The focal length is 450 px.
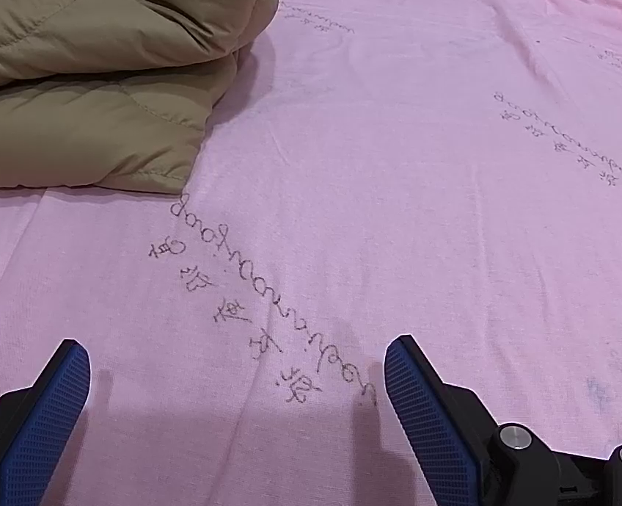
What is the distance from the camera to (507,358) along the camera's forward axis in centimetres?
14.6

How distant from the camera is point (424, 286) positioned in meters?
0.165

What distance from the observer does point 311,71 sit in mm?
276

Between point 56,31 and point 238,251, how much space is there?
0.403ft

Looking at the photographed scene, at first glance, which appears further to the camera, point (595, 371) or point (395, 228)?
point (395, 228)

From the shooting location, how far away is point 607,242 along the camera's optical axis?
18.8 centimetres

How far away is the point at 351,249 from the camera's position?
0.175m

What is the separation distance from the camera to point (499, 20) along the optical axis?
36.4 cm

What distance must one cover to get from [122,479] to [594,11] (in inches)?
27.55

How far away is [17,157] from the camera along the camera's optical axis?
0.543 feet

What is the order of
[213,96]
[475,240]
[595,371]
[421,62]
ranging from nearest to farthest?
[595,371]
[475,240]
[213,96]
[421,62]

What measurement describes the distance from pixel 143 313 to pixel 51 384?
62mm

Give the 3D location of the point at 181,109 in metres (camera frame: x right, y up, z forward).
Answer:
(-0.058, 0.066, 0.195)

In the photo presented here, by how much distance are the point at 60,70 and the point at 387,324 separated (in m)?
0.170

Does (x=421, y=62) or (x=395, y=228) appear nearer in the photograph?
(x=395, y=228)

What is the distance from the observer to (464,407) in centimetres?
9.1

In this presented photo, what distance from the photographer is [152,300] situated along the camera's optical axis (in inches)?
6.00

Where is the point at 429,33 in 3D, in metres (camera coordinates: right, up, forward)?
(0.104, 0.178, 0.336)

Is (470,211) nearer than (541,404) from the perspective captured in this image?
No

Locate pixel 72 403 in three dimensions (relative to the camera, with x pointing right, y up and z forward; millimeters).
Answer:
(-59, -39, 98)

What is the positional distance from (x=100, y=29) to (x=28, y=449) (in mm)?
165

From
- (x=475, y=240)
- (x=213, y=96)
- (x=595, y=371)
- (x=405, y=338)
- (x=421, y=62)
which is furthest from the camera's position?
(x=421, y=62)

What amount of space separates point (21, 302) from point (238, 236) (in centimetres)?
8.9
